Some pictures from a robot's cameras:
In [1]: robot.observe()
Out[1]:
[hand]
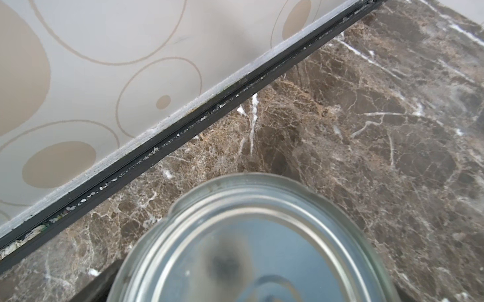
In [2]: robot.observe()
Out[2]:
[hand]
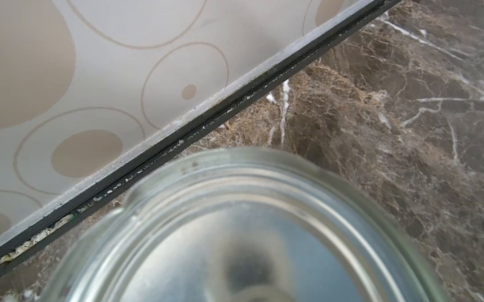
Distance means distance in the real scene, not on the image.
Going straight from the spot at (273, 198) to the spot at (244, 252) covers 4.1 cm.
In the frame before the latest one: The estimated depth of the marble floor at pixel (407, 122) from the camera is 23.7 cm.
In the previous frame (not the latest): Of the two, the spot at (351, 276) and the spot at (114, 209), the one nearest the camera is the spot at (351, 276).
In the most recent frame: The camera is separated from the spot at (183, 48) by 19.9 cm.
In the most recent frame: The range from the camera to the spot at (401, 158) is 17.8 cm.
